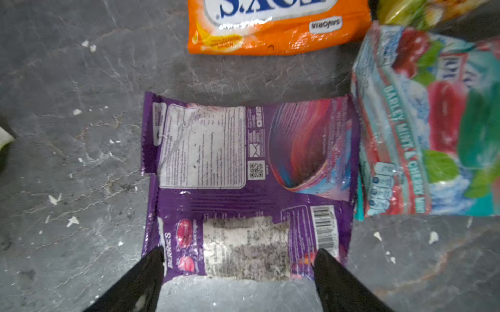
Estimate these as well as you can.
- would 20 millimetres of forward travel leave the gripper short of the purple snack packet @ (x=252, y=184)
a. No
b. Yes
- b.
